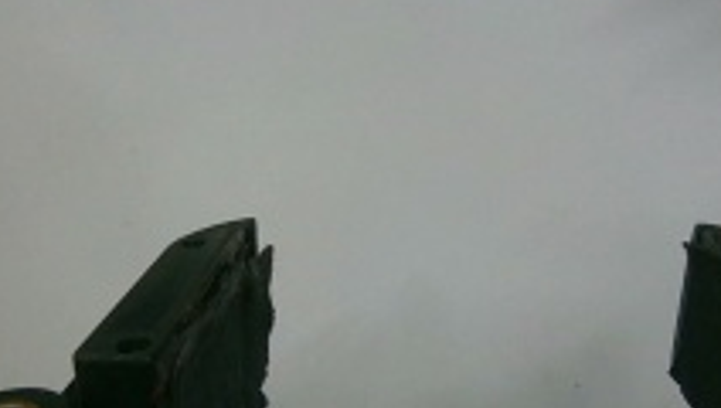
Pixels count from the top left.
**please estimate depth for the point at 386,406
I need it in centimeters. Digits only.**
16.1

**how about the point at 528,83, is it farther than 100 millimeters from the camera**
Yes.

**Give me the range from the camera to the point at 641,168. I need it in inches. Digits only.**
8.0

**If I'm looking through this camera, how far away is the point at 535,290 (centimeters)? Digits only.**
17.8

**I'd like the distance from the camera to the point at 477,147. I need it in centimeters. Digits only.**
21.3

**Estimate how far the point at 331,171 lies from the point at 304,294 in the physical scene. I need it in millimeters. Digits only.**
43

